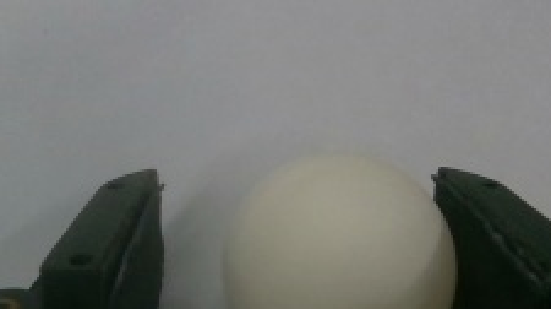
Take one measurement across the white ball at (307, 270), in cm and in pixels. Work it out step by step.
True size: about 3.3 cm
Endpoints: (226, 270), (456, 270)
Size in the image = 456 - 226 = 230 px
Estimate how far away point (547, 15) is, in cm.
16.8
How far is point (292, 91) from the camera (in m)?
0.142
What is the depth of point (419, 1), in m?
0.165
